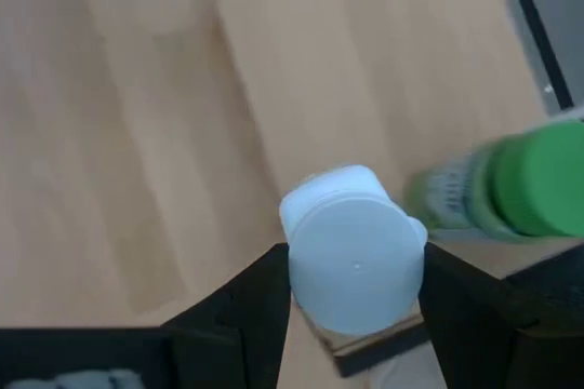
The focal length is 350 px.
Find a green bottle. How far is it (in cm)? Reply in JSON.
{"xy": [535, 188], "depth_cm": 12.8}
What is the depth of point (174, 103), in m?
0.34
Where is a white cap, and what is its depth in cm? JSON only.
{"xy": [355, 239], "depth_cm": 9.5}
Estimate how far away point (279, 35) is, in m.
0.21
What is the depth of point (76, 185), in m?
0.31
